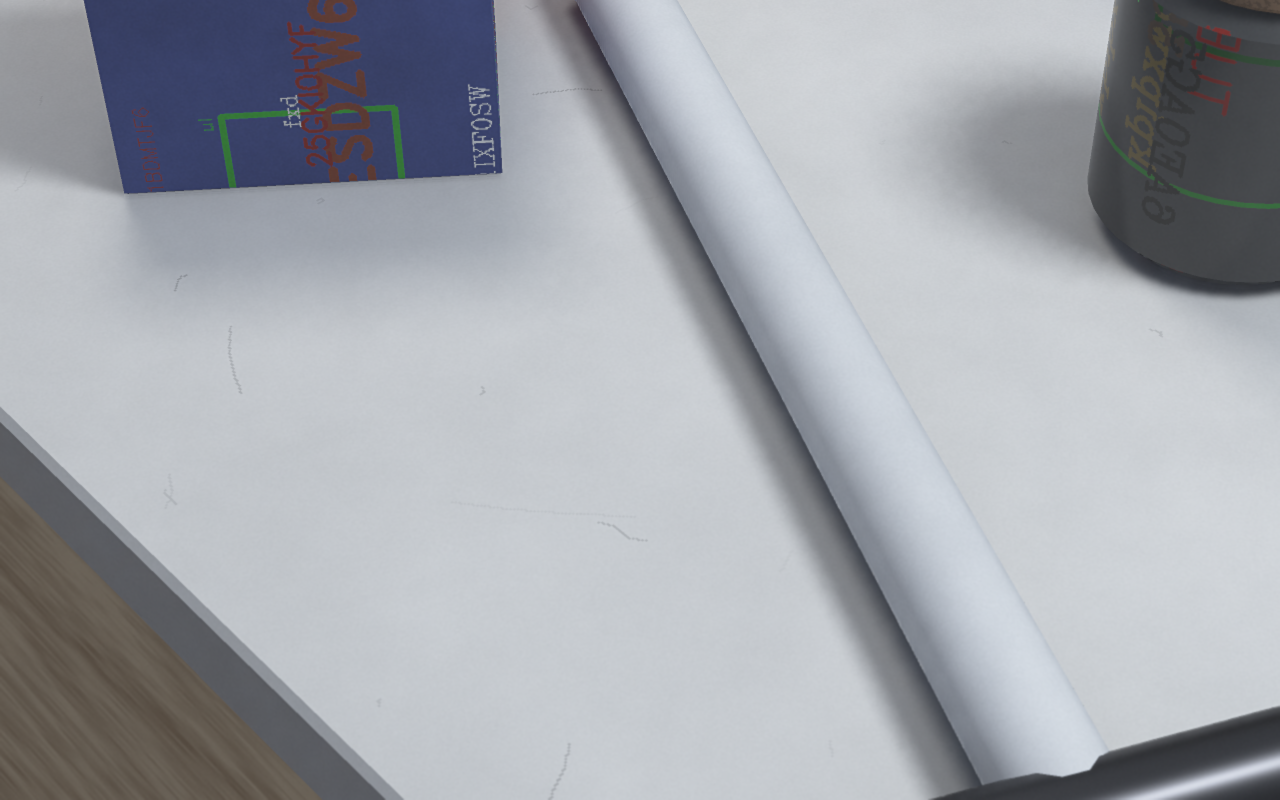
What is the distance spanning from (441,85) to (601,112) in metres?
0.057

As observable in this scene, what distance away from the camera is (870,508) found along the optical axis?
1.629 feet

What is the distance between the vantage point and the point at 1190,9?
530 millimetres

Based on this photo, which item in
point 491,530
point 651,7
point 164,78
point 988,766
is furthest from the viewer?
point 651,7

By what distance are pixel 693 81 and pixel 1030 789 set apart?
0.235m

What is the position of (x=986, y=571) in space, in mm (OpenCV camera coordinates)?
(71, 35, 478)

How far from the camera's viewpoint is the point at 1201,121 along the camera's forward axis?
21.39 inches

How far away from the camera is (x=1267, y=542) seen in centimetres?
51.6

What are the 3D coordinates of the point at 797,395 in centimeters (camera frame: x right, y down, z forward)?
(3.6, -0.1, 52.6)

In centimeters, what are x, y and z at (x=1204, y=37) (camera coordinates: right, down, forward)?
(12.9, -8.3, 52.9)

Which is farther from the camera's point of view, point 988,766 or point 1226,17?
point 1226,17

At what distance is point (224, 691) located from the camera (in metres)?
0.519

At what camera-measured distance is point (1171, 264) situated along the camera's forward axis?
57.4 centimetres

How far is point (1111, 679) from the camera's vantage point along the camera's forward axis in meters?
0.488

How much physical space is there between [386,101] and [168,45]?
5.6 cm

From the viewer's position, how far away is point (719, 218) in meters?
0.567

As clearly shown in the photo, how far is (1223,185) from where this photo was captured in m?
0.552

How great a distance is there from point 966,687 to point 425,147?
22.6 centimetres

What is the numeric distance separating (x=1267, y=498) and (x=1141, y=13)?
11.6cm

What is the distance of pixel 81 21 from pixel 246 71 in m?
0.107

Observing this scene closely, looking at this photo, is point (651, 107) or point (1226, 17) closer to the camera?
point (1226, 17)

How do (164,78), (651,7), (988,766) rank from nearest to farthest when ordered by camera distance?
(988,766) → (164,78) → (651,7)
